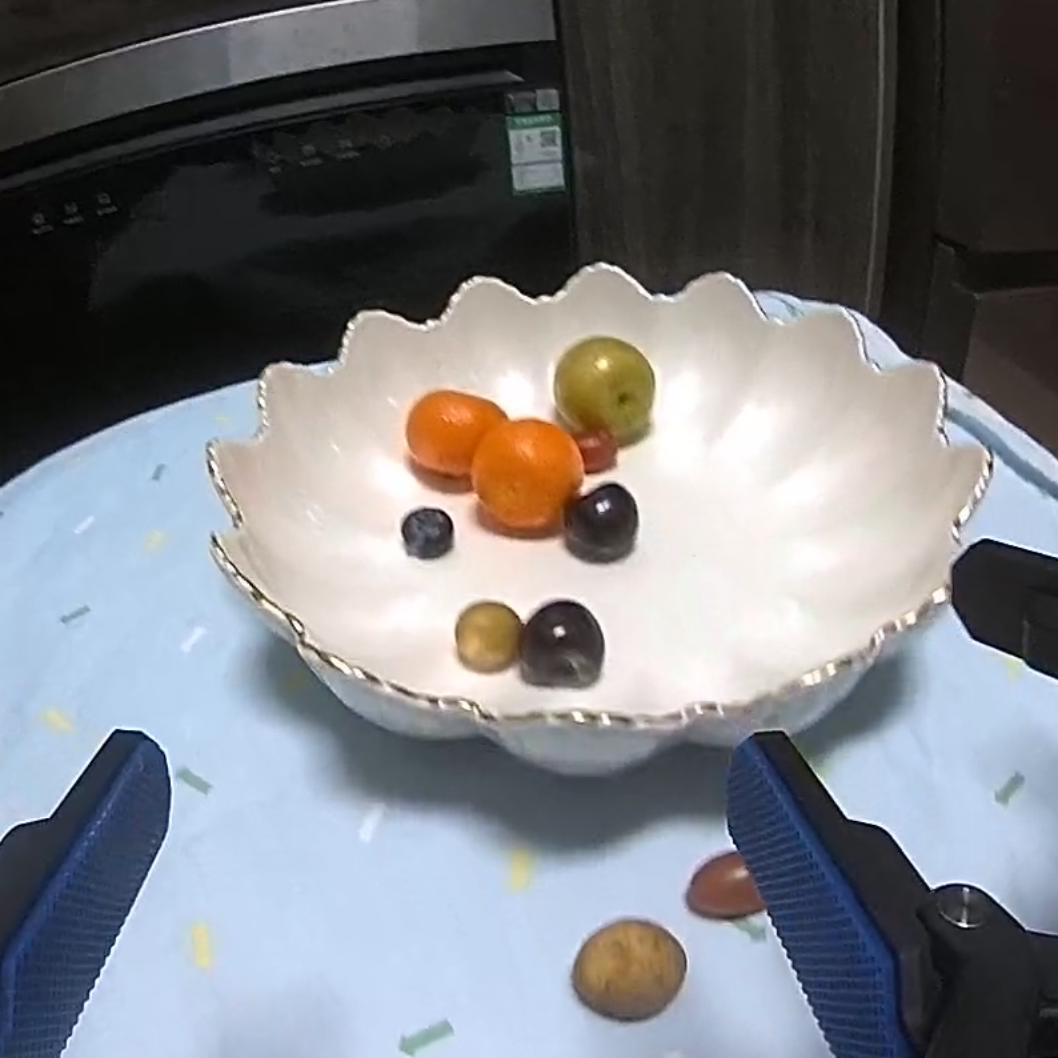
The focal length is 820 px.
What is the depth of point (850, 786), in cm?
22.3
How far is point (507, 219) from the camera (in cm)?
62.5
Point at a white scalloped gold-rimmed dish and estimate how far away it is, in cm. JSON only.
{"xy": [800, 483], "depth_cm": 33.1}
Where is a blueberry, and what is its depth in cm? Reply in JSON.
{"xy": [429, 530], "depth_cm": 32.7}
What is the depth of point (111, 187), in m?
0.544
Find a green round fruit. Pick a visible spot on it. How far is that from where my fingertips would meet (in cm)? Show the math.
Where the fingertips would meet: pixel (443, 733), depth ≈ 13.1 cm
Green round fruit: pixel (600, 380), depth ≈ 35.8 cm
Forward = object depth - fingertip depth = 35.8 - 13.1 = 22.7 cm
Right of the fingertips ≈ 7.0 cm
Down from the fingertips ≈ -9.7 cm
Distance = sqrt(forward^2 + right^2 + down^2) = sqrt(22.7^2 + 7.0^2 + (-9.7)^2) = 25.7 cm
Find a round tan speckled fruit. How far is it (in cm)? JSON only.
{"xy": [629, 969], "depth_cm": 17.2}
